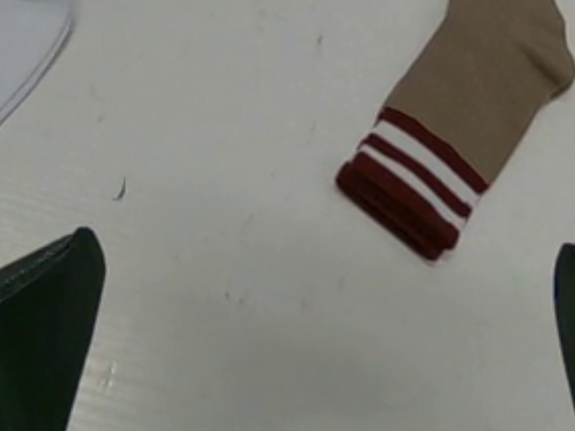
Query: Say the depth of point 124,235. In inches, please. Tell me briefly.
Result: Close to 15.4 inches.
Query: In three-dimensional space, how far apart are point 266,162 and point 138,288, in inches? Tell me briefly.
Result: ~3.7 inches
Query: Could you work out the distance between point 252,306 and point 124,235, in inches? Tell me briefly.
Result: The distance is about 2.8 inches.
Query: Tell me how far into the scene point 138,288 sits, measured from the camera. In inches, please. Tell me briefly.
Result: 15.1 inches from the camera.
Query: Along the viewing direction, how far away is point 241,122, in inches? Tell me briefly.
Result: Approximately 16.8 inches.
